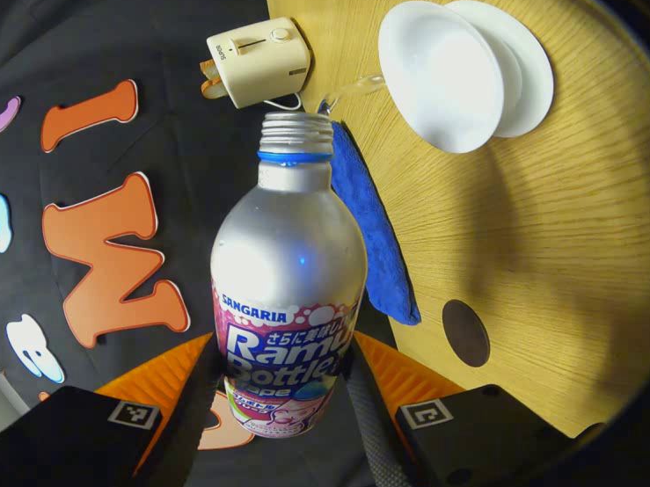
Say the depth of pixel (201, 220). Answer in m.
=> around 0.519 metres
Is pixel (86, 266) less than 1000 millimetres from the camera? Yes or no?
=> yes
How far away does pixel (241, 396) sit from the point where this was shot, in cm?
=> around 11.0 centimetres
